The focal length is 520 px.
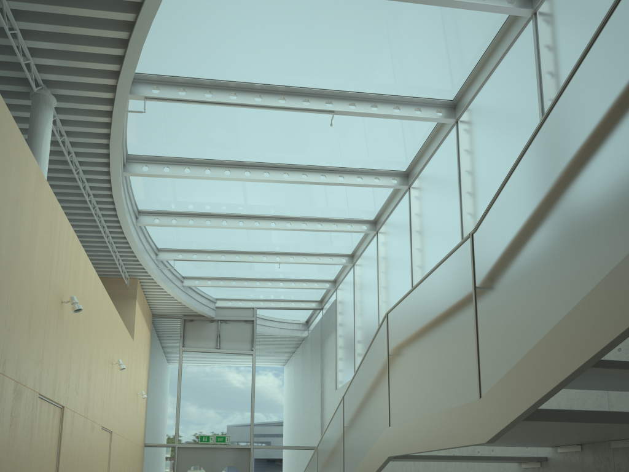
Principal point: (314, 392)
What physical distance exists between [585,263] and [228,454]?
41.3ft

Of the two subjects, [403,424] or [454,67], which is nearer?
[403,424]

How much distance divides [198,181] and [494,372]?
716cm

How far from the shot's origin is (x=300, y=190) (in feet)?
29.3

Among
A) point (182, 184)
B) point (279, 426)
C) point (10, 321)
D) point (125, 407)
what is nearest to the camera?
point (10, 321)

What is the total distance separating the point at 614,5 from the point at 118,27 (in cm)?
454

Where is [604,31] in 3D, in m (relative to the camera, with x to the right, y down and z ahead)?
(1.15, -1.44, 2.07)

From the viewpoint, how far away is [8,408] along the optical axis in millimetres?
4395

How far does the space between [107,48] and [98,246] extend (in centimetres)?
507

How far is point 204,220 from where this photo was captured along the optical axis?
9599mm

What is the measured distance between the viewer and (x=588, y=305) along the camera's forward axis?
2074mm

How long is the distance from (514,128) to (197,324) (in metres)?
10.4

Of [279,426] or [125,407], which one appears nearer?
[125,407]

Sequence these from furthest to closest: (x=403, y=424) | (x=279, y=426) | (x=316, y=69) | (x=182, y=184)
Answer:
1. (x=279, y=426)
2. (x=182, y=184)
3. (x=316, y=69)
4. (x=403, y=424)

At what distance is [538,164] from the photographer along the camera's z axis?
247 cm

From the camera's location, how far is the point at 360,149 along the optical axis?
7.81 m

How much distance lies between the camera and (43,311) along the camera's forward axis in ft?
17.1

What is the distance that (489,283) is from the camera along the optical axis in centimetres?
287

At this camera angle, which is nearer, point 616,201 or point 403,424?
point 616,201

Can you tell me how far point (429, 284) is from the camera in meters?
3.68

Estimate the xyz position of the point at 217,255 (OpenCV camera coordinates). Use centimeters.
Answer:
(-211, -296, 1130)

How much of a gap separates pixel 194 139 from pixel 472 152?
379 cm

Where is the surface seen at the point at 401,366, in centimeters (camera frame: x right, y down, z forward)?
(69, -21, 417)
